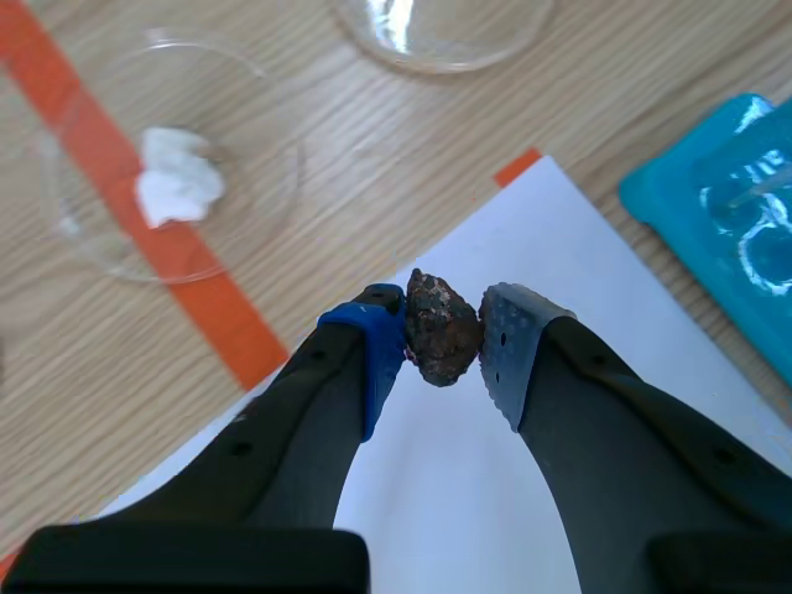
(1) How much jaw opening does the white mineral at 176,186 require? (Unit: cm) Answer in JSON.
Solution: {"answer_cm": 2.6}
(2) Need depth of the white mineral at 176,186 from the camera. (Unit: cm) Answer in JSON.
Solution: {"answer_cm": 16.2}
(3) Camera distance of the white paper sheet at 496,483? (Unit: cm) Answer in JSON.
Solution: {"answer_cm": 16.3}
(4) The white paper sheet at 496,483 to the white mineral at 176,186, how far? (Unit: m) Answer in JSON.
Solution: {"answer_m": 0.146}
